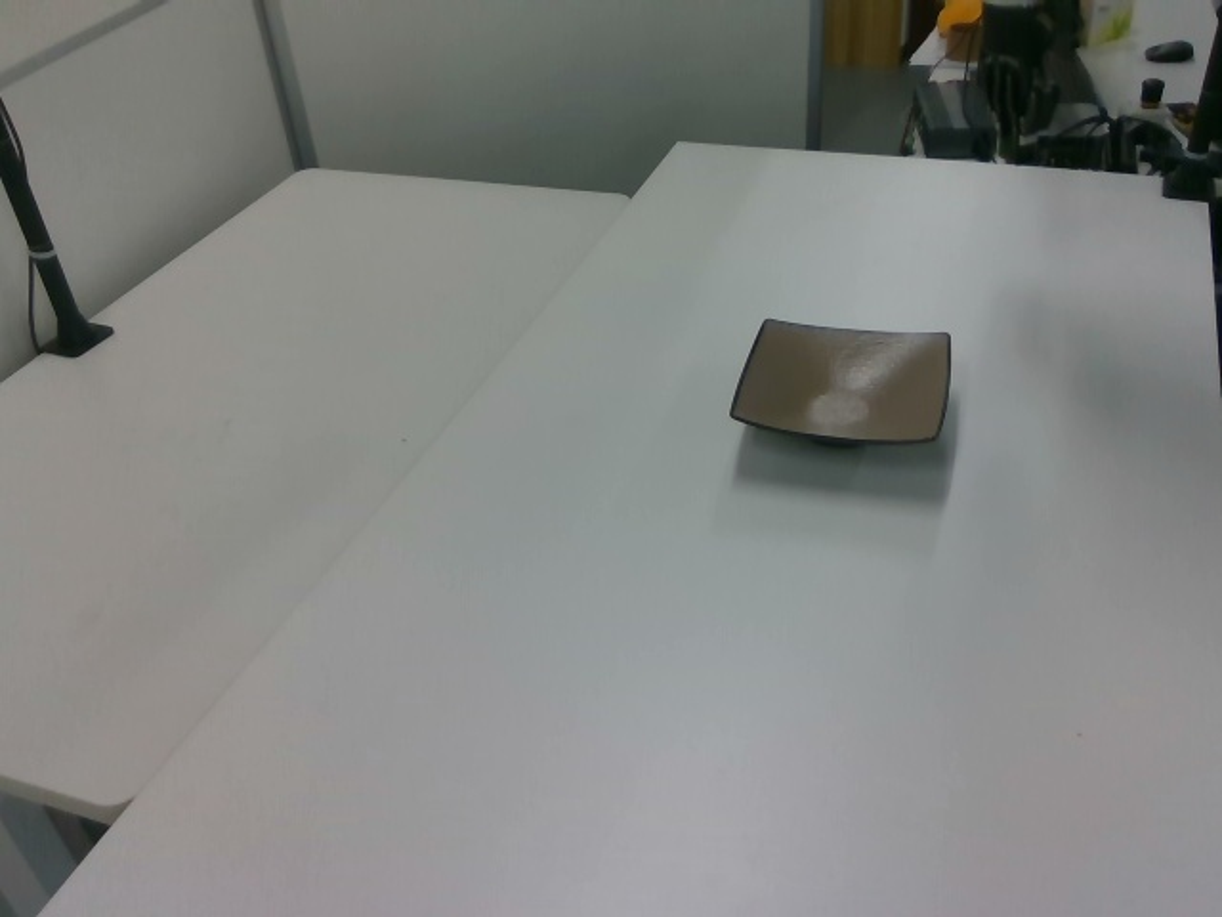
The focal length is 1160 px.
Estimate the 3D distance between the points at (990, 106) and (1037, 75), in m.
0.095
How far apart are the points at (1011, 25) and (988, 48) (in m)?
0.037
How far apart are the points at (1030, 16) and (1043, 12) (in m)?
0.018
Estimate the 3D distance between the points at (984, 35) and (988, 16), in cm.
2.3
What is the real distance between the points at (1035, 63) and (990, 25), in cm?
6.3
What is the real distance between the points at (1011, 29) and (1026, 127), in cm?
10.5
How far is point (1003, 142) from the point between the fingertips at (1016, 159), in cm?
2.5
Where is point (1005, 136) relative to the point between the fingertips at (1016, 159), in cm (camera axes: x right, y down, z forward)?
-1.3, -2.6, -0.1
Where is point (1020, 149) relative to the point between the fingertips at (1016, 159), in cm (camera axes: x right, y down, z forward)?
-0.7, -0.3, -3.1
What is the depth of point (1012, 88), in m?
1.254
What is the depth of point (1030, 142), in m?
1.286
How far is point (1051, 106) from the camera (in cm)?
123.1
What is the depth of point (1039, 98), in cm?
121.7
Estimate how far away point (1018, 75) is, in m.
1.242
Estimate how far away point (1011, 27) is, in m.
1.206
